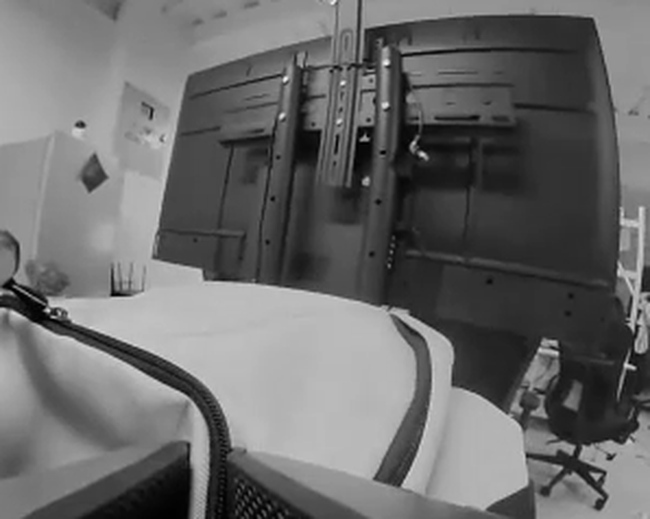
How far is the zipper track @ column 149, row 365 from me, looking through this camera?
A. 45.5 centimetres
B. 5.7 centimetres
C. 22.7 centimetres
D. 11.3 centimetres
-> D
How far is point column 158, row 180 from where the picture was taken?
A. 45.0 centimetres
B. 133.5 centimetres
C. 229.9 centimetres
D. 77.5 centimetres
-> C
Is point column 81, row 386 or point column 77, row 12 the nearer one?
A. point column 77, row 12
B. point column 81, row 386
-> B
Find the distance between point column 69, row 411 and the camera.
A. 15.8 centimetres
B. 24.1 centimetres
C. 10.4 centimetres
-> C
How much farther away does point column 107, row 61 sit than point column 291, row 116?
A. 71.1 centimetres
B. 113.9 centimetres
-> B
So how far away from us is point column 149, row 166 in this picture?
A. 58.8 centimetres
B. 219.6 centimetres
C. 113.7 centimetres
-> B
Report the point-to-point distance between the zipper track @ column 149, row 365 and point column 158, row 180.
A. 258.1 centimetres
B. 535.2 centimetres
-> A
